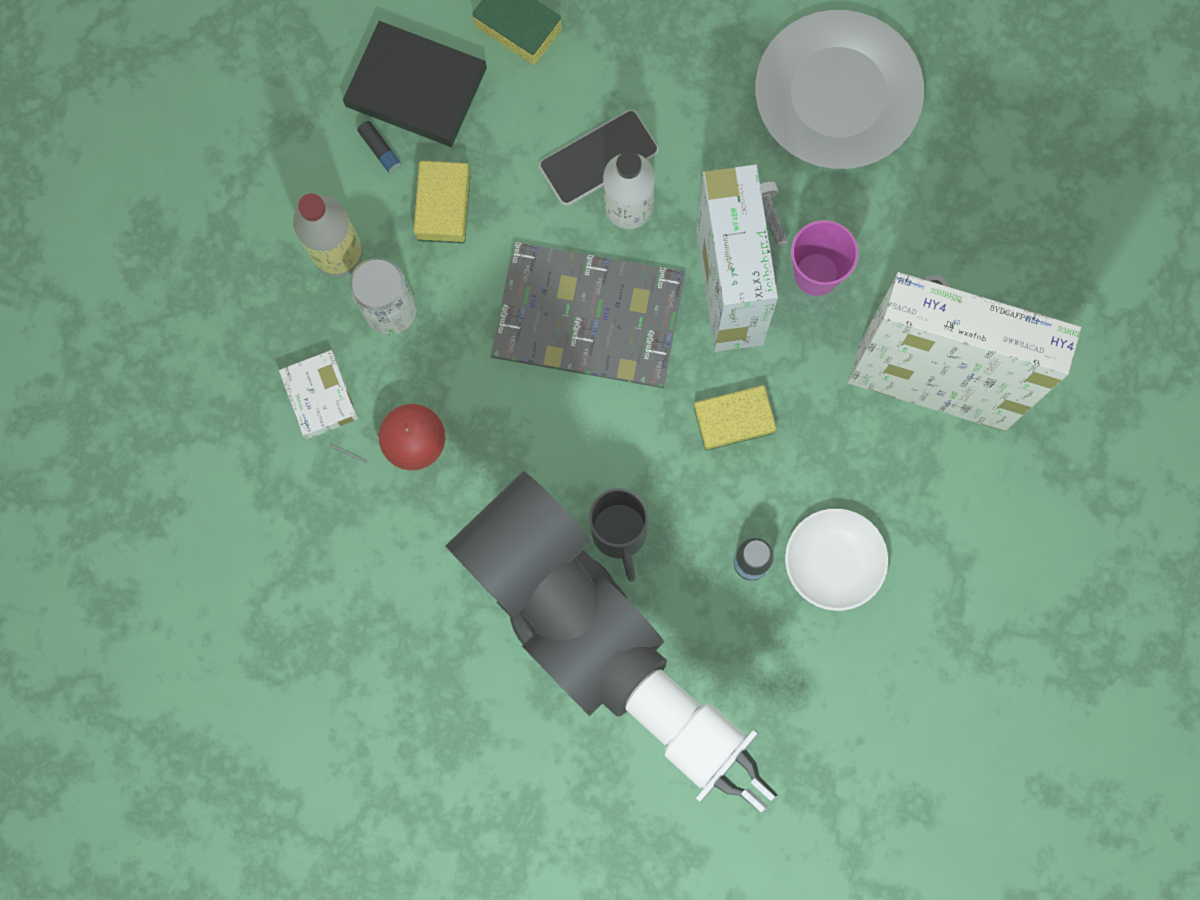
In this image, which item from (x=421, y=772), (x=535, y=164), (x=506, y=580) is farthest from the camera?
(x=535, y=164)

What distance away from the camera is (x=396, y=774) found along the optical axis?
203.6 centimetres

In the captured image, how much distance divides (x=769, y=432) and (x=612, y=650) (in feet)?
1.475

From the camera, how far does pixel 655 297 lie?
2.127 m

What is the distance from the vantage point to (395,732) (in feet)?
6.709

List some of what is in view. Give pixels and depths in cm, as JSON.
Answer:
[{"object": "box", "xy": [318, 394], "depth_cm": 209.6}, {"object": "sponge", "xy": [519, 25], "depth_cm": 216.8}]

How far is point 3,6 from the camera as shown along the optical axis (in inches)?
87.63

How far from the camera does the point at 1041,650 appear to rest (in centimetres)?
204.9

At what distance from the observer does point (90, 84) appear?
2204 millimetres

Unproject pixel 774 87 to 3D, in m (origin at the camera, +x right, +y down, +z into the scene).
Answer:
(0.223, -0.462, 2.174)

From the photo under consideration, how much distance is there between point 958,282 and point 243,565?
0.953 meters

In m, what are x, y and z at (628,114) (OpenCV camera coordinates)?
(0.036, -0.428, 2.174)

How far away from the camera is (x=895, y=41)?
7.151 feet

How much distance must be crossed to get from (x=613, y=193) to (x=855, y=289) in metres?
0.334

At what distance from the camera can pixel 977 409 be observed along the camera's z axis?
80.29 inches

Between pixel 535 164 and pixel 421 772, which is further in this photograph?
pixel 535 164

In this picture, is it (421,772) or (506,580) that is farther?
(421,772)

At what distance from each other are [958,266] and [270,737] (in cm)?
102.7
